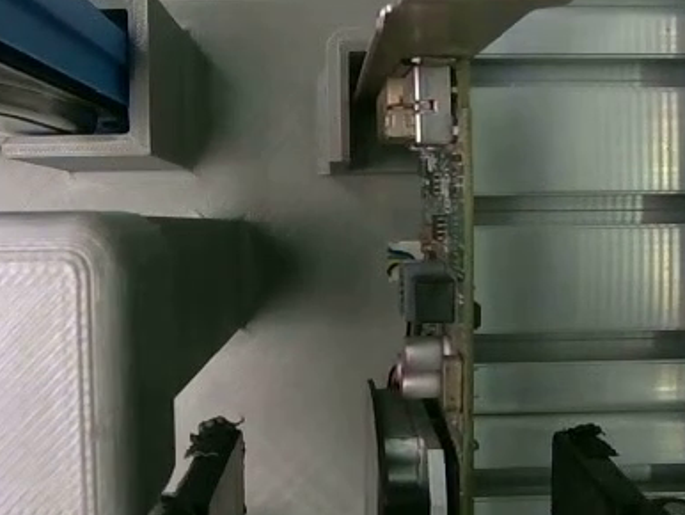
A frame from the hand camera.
Operator: Would you say the surface at (x=448, y=476) or the surface at (x=157, y=50) is farther from the camera?
Robot: The surface at (x=157, y=50)
Operator: What depth does the camera see the gpu at (x=440, y=242) at?
Robot: About 13.3 cm
Operator: How far back from the lens is the surface at (x=655, y=258)?
Robot: About 20.0 cm
Operator: For the log: distance between the gpu at (x=440, y=242) and the surface at (x=206, y=105)?
Robot: About 9.3 cm
